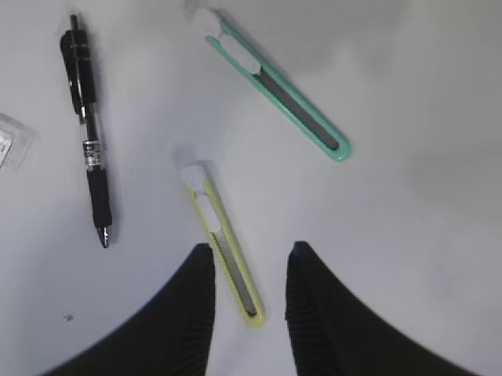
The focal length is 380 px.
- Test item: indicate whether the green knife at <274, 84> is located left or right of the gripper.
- Right
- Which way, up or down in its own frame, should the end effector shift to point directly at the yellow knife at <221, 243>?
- Down
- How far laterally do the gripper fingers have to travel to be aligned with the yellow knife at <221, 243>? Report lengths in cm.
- Left 1.7cm
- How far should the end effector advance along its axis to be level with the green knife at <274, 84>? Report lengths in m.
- 0.139m
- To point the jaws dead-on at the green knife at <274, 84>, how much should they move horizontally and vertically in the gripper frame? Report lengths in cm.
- Right 1.9cm, up 2.5cm
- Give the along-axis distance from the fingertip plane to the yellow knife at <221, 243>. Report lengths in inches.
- 4.7in
